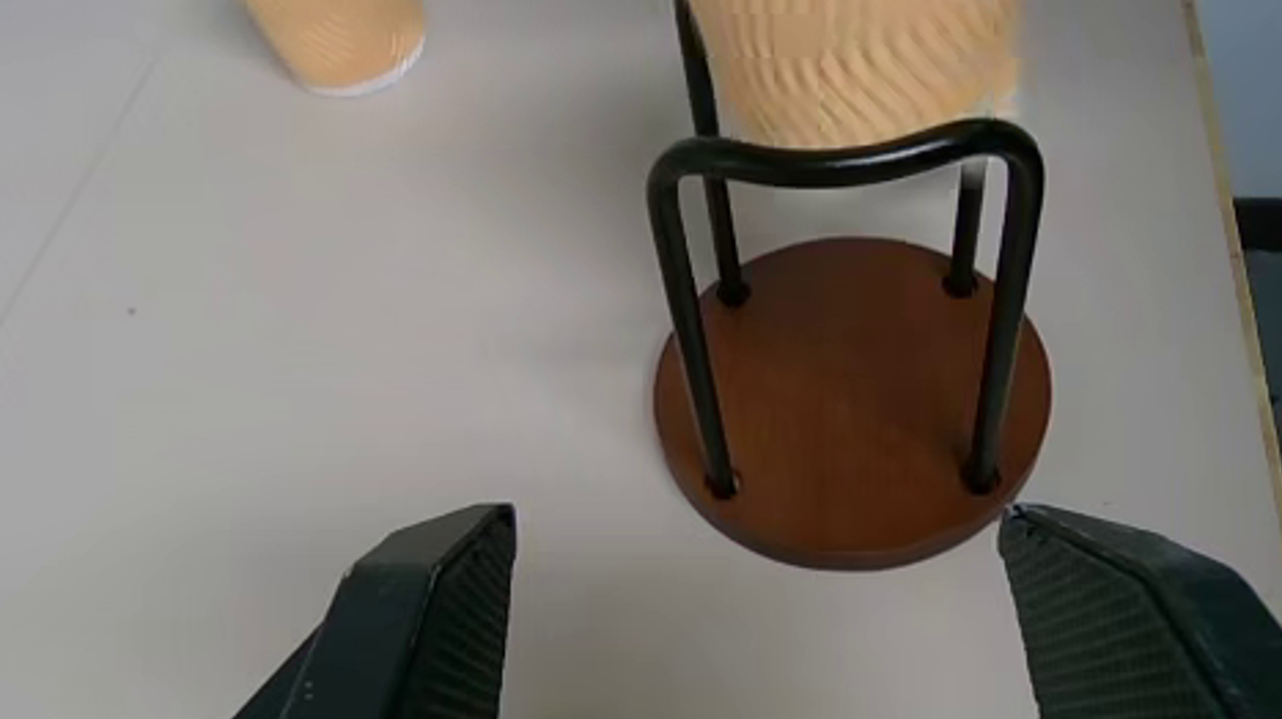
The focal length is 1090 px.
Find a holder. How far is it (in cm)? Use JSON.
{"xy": [846, 344], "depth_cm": 29.6}
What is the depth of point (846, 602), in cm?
26.6
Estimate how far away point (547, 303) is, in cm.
33.4
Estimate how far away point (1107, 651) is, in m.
0.08
